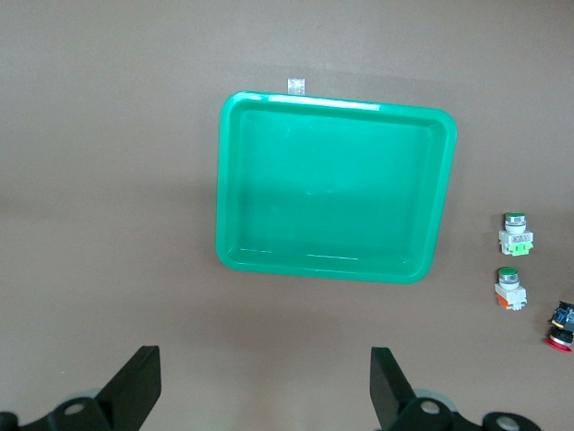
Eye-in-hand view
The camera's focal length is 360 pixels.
The range from the camera to the surface at (448, 239) is 569 millimeters.
The depth of the green tray near (337, 202) is 554 millimeters.
Of the surface at (508, 350) and the surface at (512, 8), the one farther from the camera is the surface at (508, 350).
The z-distance from the camera to the surface at (489, 27) is 488 millimeters.
The camera is separated from the surface at (47, 131) by 530 millimeters.
The surface at (553, 223) appears at a camera distance of 560 millimeters.
